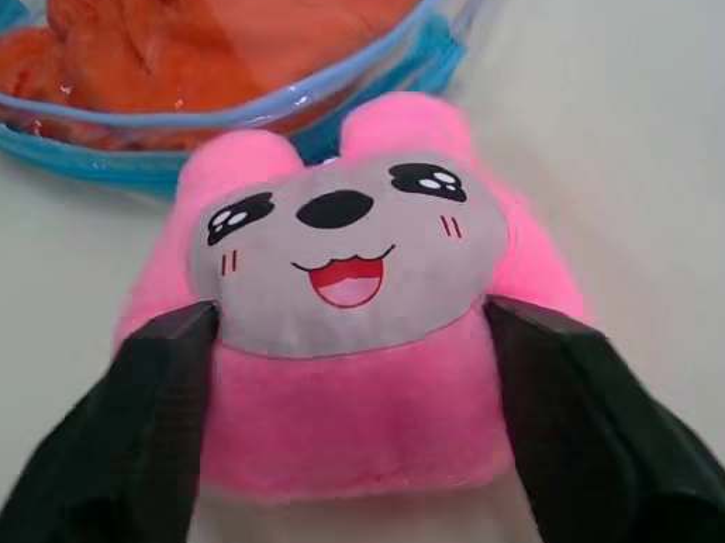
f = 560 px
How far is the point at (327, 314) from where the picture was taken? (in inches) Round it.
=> 3 in
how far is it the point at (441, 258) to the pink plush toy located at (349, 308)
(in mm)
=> 18 mm
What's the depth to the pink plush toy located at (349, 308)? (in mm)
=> 89 mm
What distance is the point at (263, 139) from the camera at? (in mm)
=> 136 mm
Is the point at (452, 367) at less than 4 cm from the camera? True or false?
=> false
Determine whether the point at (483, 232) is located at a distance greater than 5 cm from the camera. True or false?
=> true
